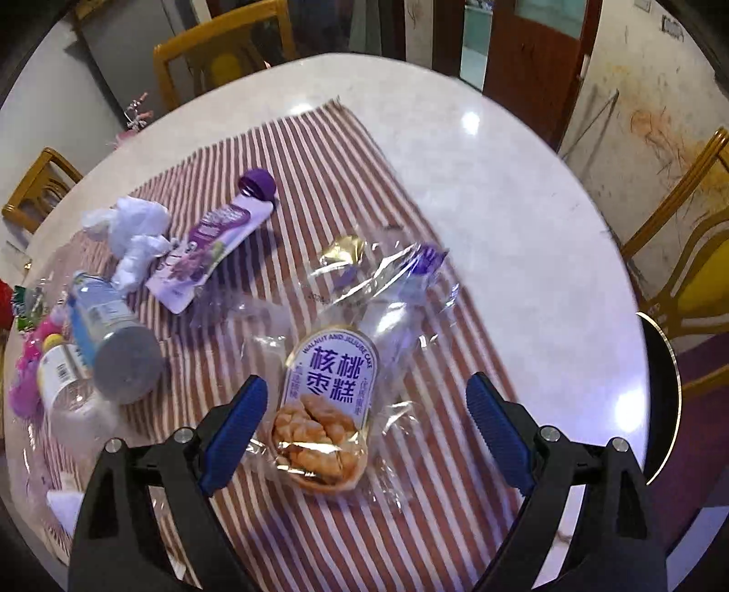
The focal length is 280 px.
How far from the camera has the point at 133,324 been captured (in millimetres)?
118

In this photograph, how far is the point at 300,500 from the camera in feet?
0.366

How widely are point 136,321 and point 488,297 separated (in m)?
0.212

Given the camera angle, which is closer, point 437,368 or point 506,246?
point 437,368

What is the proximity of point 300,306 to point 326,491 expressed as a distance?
4.00 inches

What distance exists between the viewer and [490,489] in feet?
0.353

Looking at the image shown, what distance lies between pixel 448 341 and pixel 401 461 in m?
0.067

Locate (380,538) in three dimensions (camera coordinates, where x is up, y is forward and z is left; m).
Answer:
(-0.118, 0.101, -0.006)

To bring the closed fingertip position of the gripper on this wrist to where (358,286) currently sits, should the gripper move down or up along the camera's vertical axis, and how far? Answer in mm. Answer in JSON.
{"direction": "up", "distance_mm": 45}

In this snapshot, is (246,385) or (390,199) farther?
(390,199)

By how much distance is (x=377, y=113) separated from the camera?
0.257 metres

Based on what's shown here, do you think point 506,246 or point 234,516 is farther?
point 506,246

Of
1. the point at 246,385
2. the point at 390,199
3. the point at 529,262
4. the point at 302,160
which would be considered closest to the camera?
the point at 246,385

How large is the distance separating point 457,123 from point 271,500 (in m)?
0.351

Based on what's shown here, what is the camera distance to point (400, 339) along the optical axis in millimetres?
144

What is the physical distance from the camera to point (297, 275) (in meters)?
0.168

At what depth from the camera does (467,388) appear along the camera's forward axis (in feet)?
0.364

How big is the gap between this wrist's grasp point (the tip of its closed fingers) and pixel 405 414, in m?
0.026

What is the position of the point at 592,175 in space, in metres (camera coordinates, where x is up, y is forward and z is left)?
(0.679, 1.026, -1.212)

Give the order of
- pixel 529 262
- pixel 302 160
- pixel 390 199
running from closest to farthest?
pixel 529 262 < pixel 390 199 < pixel 302 160

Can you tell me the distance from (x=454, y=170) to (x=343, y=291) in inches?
5.49

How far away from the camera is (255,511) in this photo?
0.108m

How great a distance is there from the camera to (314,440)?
10.6 centimetres

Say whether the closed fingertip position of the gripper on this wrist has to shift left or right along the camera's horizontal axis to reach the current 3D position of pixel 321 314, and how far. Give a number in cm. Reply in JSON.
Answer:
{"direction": "left", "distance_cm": 2.7}

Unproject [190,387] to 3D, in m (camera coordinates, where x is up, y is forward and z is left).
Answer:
(-0.053, 0.140, 0.109)

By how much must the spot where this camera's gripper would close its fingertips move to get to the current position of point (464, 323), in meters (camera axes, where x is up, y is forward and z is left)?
(0.024, 0.019, -0.052)

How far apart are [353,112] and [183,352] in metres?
0.287
